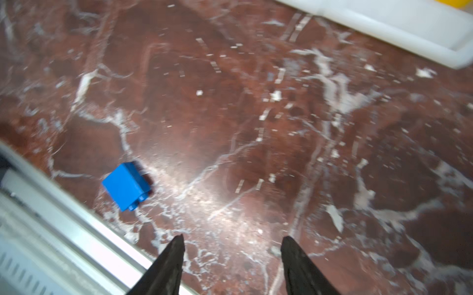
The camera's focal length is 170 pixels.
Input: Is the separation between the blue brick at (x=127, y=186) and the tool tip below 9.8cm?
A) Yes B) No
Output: B
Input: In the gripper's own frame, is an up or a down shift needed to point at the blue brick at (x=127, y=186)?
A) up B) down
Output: B
